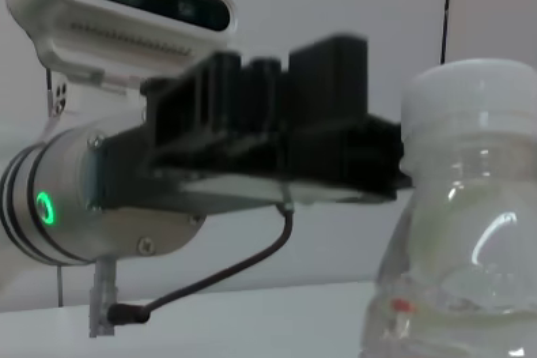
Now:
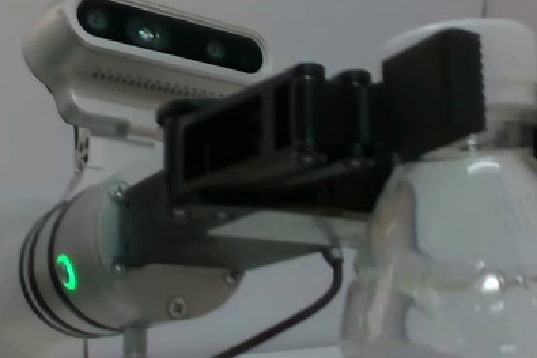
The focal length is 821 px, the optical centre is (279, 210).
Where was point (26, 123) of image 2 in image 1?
out of view
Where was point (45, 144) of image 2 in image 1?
[17, 83]
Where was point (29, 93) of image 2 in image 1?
[1, 31]
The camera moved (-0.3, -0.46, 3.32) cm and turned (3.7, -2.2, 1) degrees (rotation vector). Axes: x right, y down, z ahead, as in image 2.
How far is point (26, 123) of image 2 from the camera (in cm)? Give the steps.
Match in image 1: out of view, so can't triangulate
Depth ≈ 74.9 cm
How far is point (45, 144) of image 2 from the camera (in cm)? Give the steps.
Match in image 1: (17, 83)
Lens distortion: small
Without the rotation = (17, 83) rotated by (-3.7, 2.2, -1) degrees = (52, 142)
Shift in x = 52 − 45 = 7 px, too small to triangulate
Depth ≈ 75.7 cm
